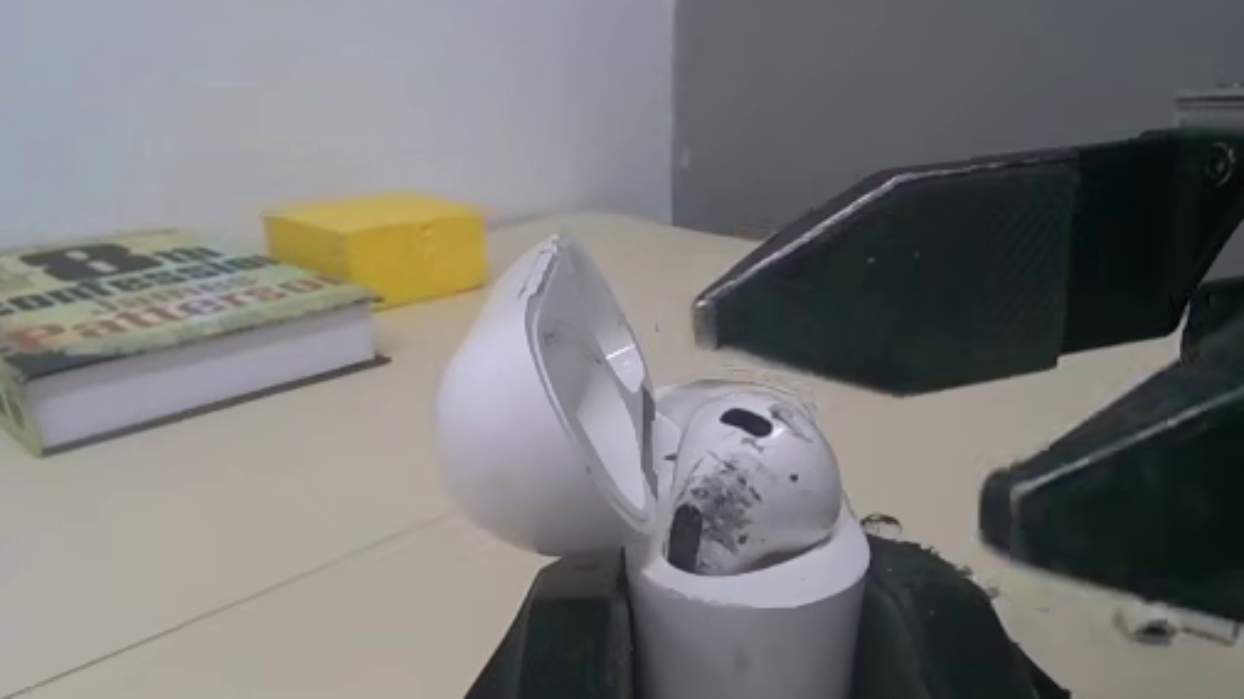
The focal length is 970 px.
the earbud width (real) = 14mm
depth reading for the earbud = 79mm
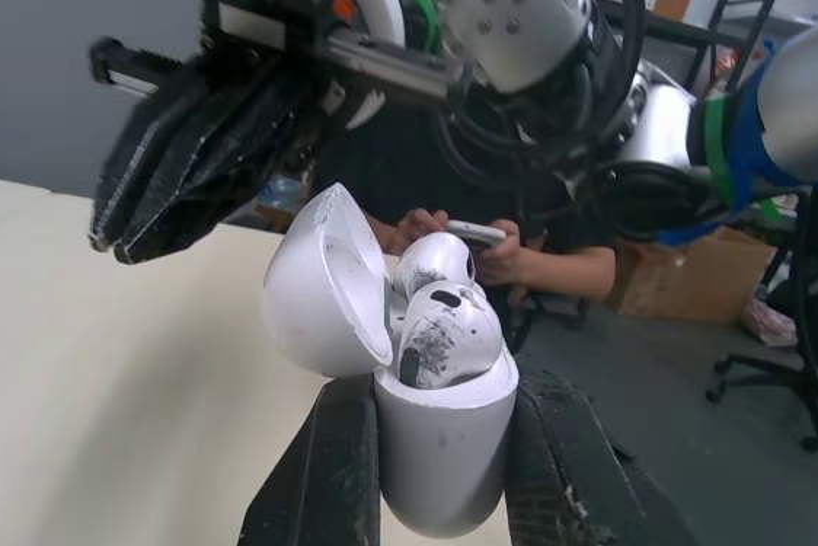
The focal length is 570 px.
the white earbud near (451, 331) width (real) = 14mm
depth reading for the white earbud near (451, 331) = 79mm
